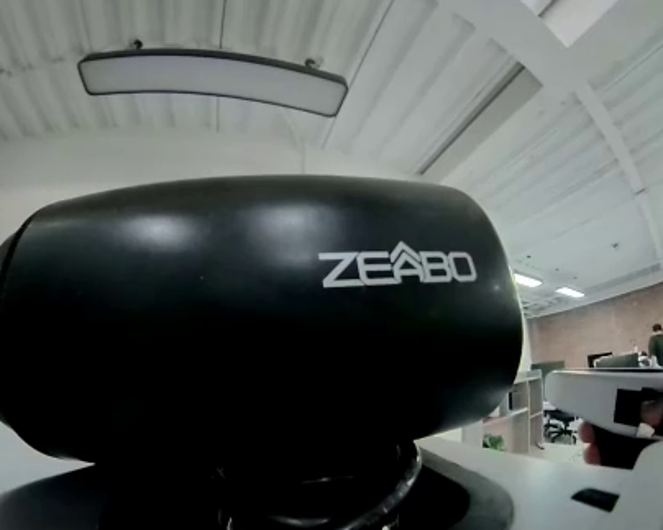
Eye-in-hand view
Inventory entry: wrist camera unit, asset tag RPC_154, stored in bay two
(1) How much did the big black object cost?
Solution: I can't tell its price from the photo.
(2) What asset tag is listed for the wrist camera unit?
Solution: RPC_154
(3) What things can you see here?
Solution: Black rounded object, ceiling light, shelves, office chair, plant, person
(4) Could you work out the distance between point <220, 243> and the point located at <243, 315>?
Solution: 2.2 cm
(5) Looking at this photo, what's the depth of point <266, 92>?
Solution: 98.0 cm
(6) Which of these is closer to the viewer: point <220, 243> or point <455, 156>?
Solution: Point <220, 243>
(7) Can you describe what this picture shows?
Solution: A large, smooth black object with white lettering fills the foreground of a bright office-like room with a white ribbed ceiling and a hanging light.
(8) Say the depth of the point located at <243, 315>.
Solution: 6.2 cm
